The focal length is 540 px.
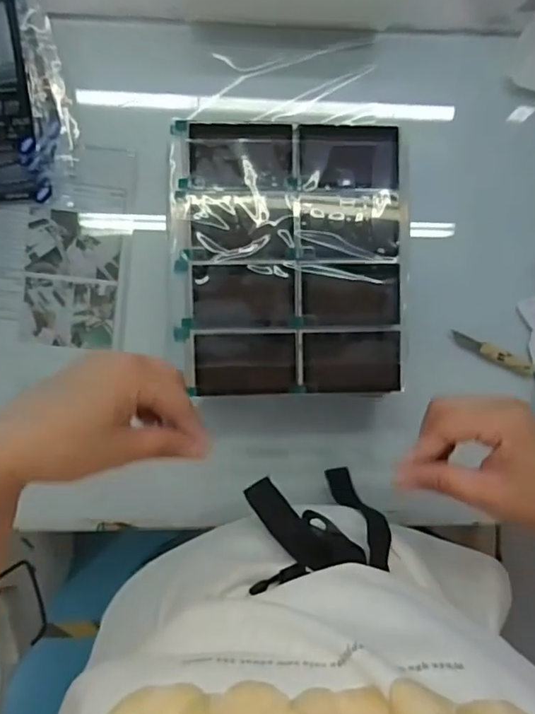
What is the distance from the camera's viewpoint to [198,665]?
228mm

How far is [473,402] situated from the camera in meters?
0.34

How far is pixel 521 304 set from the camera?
0.56 metres

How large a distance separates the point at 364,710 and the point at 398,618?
0.224 ft

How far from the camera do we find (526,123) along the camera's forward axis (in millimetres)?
548

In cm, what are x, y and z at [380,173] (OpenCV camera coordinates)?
(9.6, -15.4, 46.2)

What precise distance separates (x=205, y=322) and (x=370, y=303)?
14.0 centimetres

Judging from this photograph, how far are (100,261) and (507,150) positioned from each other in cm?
42.7

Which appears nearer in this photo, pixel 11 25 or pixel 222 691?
pixel 222 691

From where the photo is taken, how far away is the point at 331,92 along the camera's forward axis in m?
0.57

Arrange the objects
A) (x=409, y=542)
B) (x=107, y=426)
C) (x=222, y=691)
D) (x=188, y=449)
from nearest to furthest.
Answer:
1. (x=222, y=691)
2. (x=107, y=426)
3. (x=188, y=449)
4. (x=409, y=542)

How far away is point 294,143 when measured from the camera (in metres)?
0.46

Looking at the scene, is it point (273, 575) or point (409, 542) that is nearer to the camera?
point (273, 575)

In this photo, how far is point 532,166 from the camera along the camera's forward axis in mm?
551

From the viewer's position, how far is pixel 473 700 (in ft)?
0.66

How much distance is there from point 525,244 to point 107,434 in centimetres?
46.2

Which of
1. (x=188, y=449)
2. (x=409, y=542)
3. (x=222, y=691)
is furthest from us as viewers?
(x=409, y=542)

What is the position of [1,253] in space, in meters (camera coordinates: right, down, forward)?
(-0.256, -0.099, 0.544)

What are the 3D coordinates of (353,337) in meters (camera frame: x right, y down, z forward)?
(0.074, -0.016, 0.462)

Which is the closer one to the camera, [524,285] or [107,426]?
[107,426]

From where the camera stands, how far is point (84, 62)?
0.53m

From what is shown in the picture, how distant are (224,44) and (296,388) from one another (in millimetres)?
356

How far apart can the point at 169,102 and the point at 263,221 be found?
184mm
